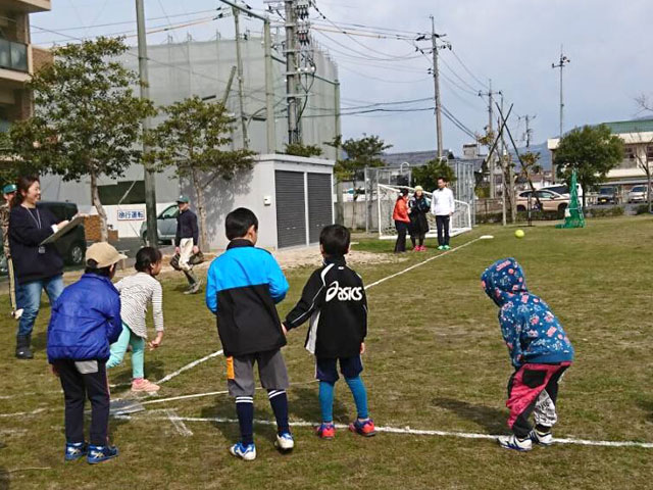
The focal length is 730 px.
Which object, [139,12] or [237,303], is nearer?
[237,303]

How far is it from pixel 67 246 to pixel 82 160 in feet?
8.86

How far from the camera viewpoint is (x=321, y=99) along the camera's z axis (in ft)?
197

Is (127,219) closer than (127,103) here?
No

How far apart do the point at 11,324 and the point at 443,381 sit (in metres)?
6.68

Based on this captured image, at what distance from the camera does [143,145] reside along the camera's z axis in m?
18.5

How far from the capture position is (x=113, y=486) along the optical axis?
4.08m

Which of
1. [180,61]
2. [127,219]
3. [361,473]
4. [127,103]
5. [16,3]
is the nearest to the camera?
[361,473]

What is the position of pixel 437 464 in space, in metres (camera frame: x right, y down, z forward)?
(0.64, 1.26, 4.18)

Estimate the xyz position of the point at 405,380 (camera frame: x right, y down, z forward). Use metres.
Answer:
(0.67, 1.14, 6.13)

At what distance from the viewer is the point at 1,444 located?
486 centimetres

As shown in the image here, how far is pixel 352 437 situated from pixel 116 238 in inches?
1168

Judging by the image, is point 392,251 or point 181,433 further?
point 392,251

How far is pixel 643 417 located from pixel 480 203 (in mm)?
35649

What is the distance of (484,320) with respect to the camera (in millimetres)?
8727

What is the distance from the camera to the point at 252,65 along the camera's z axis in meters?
50.3

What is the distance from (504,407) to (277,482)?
77.7 inches

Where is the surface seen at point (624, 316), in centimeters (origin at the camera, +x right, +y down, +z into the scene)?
(347, 84, 847)

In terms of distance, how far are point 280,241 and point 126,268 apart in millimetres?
4785

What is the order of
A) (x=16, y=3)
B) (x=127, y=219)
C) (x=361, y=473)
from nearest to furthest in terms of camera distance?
1. (x=361, y=473)
2. (x=16, y=3)
3. (x=127, y=219)

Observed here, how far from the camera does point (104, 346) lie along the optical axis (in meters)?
4.49

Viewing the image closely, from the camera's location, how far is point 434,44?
44.8m

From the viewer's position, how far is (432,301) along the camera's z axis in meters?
10.3
